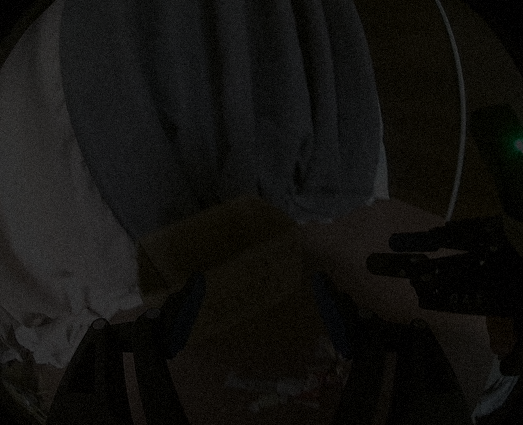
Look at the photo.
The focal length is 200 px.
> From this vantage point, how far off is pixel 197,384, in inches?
8.5 in from the camera.
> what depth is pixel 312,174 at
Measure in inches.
18.9 in or so.
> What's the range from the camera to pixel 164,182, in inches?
It's roughly 12.1 in from the lens.
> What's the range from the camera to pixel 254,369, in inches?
Pixel 254,369 sits about 9.2 in away.
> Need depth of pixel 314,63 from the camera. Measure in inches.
Depth: 12.5 in.
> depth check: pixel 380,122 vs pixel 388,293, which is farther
Pixel 380,122, I'd say.
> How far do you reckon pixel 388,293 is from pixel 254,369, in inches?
Straight line: 10.4 in.
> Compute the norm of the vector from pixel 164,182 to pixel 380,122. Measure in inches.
Estimated: 22.6 in.
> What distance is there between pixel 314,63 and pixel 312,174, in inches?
Around 10.7 in, point to point.
